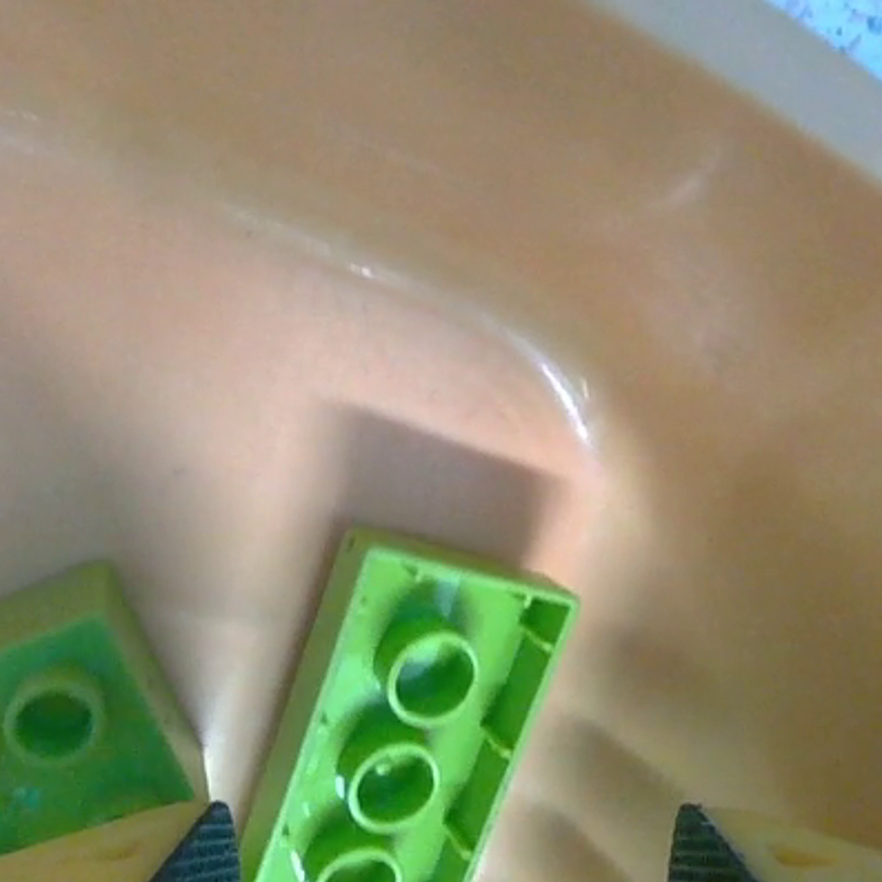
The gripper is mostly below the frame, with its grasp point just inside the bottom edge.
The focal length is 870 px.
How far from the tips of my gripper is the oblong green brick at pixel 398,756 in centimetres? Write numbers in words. Three centimetres.
